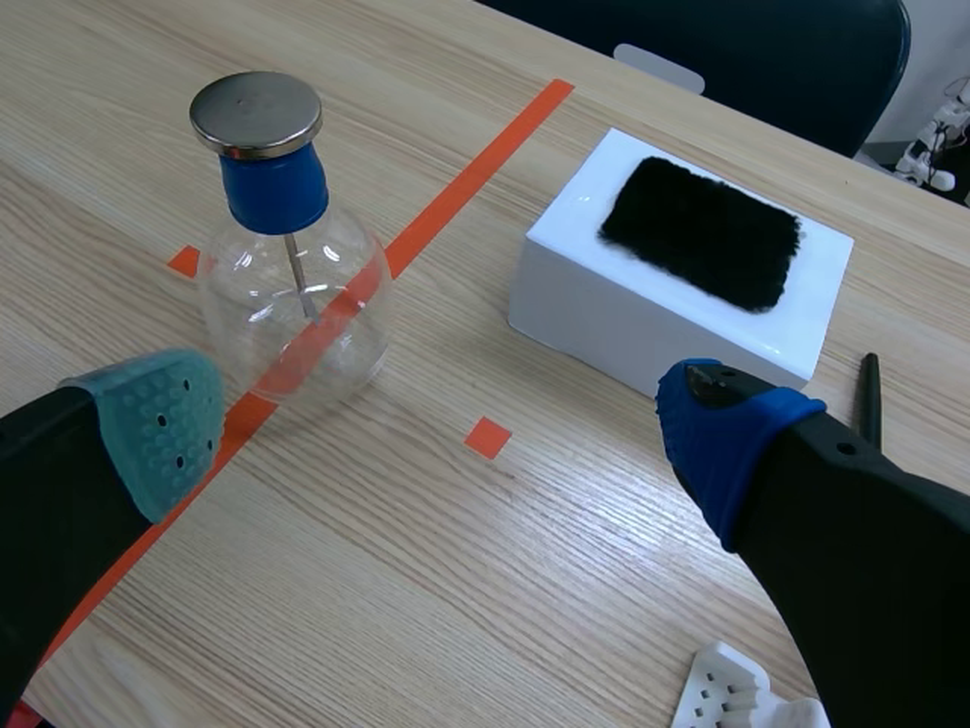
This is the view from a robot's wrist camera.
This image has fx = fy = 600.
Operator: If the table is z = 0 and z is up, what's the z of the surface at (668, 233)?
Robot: ~3.1 in
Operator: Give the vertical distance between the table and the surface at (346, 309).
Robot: ~2.9 in
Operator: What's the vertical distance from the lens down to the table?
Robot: ~11.8 in
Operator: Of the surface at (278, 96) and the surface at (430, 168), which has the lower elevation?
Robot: The surface at (430, 168)
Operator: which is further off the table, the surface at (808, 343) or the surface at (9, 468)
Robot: The surface at (9, 468)
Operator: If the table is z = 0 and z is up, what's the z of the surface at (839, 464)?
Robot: ~9.2 in
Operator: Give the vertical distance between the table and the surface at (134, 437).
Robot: ~8.1 in
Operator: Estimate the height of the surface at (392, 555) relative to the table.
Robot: ~0.0 in
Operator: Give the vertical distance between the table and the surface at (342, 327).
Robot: ~2.6 in
